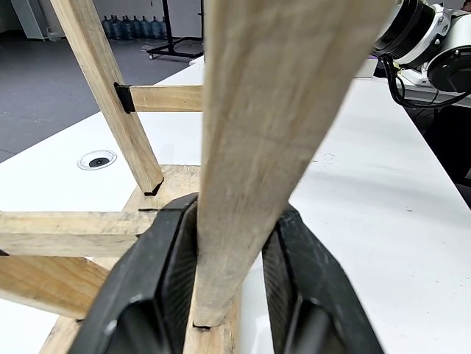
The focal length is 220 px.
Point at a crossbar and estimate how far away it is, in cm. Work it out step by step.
Pixel: (165, 96)
Edges: (162, 86), (162, 111)
Span in the image = 111 - 86 = 25 px
Actual span ≈ 2.3 cm
Distance from the camera = focal length * actual span / span in the image = 220 * 2.3 / 25 = 20.2 cm
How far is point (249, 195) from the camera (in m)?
0.060
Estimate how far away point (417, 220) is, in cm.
28.9
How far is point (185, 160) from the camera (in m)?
0.381
